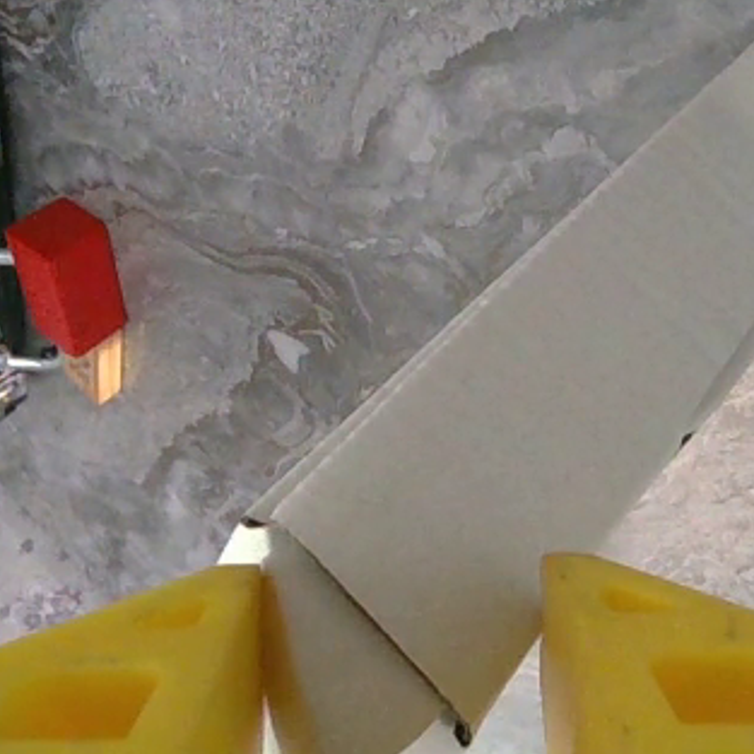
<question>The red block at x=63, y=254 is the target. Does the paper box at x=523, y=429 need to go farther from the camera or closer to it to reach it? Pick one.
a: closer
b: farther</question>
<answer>b: farther</answer>
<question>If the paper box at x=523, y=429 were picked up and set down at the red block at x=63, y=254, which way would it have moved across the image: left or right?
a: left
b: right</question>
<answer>a: left</answer>
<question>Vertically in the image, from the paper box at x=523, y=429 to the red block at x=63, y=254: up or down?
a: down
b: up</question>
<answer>b: up</answer>
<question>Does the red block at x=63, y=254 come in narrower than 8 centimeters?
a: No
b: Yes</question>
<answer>b: Yes</answer>
